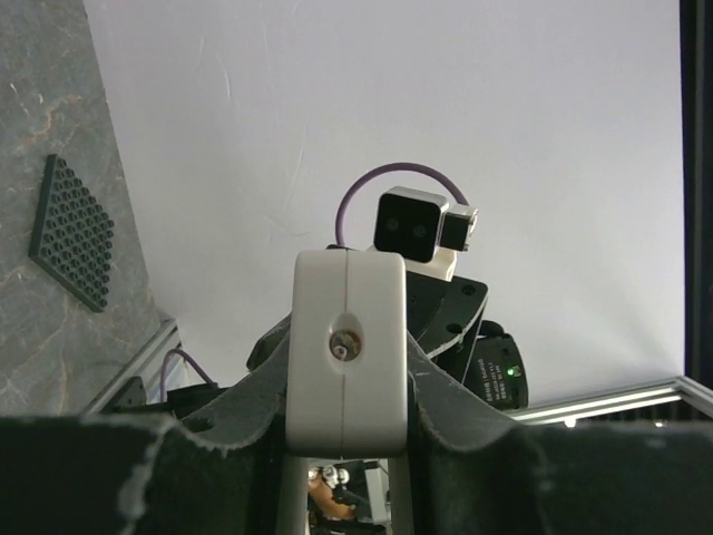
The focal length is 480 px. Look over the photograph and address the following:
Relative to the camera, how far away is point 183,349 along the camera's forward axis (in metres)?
0.836

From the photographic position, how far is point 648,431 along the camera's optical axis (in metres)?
0.035

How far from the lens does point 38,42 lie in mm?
518

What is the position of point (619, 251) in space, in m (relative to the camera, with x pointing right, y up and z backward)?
(0.481, 0.030, -0.872)

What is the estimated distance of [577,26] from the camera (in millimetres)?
783

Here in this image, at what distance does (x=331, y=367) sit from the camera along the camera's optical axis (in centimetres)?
7.3

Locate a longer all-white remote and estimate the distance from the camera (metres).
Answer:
(347, 334), 0.076 metres

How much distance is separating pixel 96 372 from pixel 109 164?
0.962 ft

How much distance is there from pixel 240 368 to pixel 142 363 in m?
0.223

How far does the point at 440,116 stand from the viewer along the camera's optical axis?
2.602 feet

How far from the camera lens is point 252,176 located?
2.574 ft

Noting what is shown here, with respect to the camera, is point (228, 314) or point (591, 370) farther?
point (591, 370)

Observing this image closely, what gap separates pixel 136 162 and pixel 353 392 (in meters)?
0.790

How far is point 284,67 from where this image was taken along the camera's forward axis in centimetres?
75.6

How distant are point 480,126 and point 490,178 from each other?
8.9cm

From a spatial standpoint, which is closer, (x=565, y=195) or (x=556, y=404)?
(x=565, y=195)

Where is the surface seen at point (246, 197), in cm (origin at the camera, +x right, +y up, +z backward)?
(-18.1, 11.5, -79.0)

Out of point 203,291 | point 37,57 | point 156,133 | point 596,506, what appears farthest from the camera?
point 203,291

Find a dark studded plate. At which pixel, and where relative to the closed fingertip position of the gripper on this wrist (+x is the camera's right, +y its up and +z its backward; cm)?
[71, 229], offset (-29.9, 6.0, -35.6)
